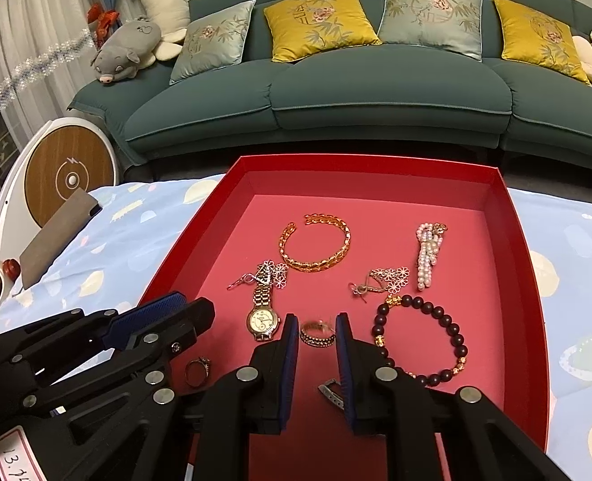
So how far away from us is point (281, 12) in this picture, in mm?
857 millimetres
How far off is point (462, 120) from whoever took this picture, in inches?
23.1 inches
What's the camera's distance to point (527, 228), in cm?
18.4 centimetres
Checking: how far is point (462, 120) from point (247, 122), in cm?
62.2 centimetres
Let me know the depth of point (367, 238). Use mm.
218 millimetres
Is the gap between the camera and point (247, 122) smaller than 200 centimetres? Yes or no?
Yes
